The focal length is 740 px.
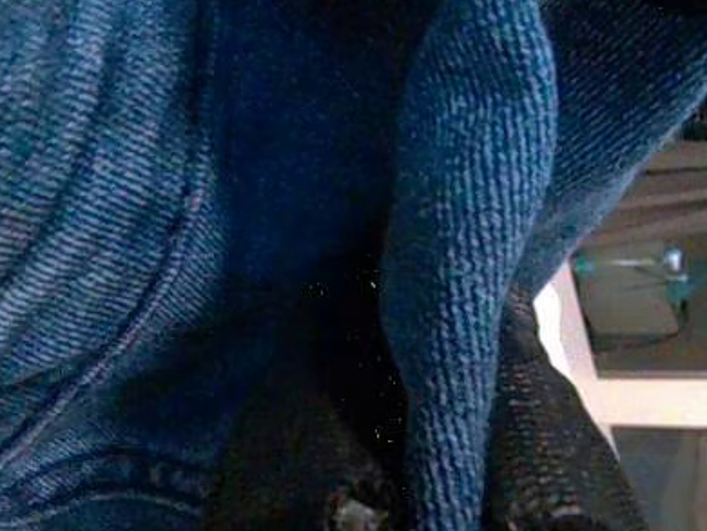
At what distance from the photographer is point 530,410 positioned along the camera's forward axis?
0.205 feet

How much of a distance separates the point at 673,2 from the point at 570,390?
0.121 ft

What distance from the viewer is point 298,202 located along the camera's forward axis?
0.09 m

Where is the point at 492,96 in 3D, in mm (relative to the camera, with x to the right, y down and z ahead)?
(11, -14, 58)

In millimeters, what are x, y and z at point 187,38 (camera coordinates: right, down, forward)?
(-19, -26, 80)

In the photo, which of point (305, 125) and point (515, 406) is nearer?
point (515, 406)

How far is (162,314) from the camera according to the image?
96 millimetres

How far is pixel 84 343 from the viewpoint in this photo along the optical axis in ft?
0.31

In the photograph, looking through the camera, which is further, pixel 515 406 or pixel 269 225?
pixel 269 225

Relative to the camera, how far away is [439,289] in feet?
0.20

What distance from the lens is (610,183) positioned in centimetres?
8.0

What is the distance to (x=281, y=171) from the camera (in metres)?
0.09

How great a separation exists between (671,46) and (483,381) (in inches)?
1.46

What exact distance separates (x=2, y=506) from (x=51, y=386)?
2.6 centimetres

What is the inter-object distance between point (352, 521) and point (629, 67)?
5.0 cm

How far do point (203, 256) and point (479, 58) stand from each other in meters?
0.05

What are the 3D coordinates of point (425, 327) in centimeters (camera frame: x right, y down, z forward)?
(0.6, 0.5, 6.1)

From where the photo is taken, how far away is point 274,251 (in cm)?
9.5

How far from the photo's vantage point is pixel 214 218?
9.2 centimetres

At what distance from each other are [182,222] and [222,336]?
18 millimetres
